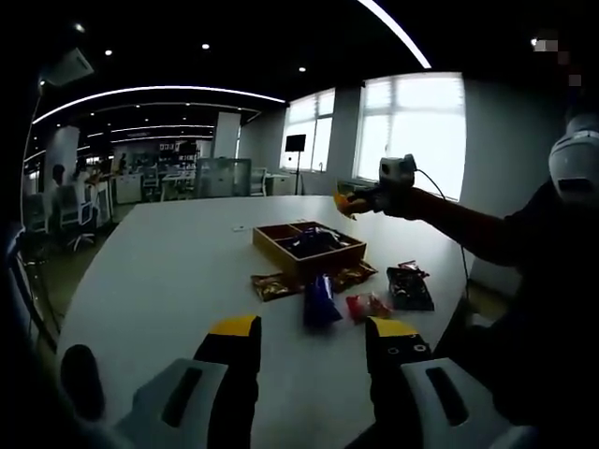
[request] Is the point at x=433, y=108 more distant from the camera than 3.8ft?
[reply] Yes
[request] Is the point at x=385, y=114 more distant from the camera than 3.3ft?
[reply] Yes
[request] Is the point at x=281, y=385 more distant from the camera than 0.78ft?
[reply] No
[request] Is the point at x=457, y=107 more distant from the camera than 4ft?
[reply] Yes
[request] Is the point at x=222, y=185 more distant from the camera than 9ft?
[reply] No
[request] Is the point at x=238, y=172 more distant from the camera than 10ft?
[reply] No
[request] How far is the point at x=234, y=166 from me, looking through this camera? Give it in feet. A rough figure will do. Leave out the unit.
[reply] 4
[request] Tell me the distance between the point at x=457, y=107 and the point at x=222, y=185. Give it in feet. A rough figure will do. Leave out the unit.
[reply] 9
